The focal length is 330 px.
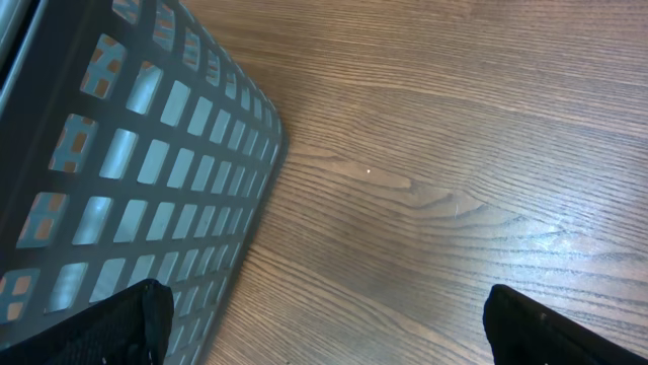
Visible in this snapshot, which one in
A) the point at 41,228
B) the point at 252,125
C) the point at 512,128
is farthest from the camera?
the point at 512,128

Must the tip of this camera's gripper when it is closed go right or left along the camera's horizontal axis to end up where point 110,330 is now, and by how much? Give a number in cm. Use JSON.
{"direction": "left", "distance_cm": 4.6}

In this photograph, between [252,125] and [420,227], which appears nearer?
[252,125]

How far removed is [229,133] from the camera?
0.809 ft

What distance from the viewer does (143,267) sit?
210mm

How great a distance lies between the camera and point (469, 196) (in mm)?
304

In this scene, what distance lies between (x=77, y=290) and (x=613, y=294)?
14.58 inches

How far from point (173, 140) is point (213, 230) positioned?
98 millimetres

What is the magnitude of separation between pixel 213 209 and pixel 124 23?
0.14 meters

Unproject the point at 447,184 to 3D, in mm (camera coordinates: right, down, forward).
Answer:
(116, 1, 312)

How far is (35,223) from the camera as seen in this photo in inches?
5.58

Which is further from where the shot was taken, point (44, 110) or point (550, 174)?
point (550, 174)

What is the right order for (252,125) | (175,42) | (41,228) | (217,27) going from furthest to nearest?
(217,27)
(252,125)
(175,42)
(41,228)

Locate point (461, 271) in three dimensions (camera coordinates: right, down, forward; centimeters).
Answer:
(12.4, 8.0, 29.7)

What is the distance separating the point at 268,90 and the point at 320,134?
9.0 centimetres

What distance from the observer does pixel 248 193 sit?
307mm

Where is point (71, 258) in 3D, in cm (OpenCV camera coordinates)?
(-12.6, 3.7, 16.2)

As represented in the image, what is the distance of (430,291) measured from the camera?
0.30m

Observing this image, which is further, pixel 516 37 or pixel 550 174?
pixel 516 37

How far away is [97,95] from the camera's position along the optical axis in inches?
5.76

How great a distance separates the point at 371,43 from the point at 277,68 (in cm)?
11.4

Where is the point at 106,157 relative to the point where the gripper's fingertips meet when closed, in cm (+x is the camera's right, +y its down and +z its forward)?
(-10.7, -4.6, 6.6)

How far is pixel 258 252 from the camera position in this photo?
0.37 metres

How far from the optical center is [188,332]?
11.41 inches

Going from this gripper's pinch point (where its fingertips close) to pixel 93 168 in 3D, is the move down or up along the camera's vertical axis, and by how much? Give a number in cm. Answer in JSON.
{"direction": "up", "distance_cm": 4.1}

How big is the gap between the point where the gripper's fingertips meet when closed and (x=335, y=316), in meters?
0.25

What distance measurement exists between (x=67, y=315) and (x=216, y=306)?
0.549ft
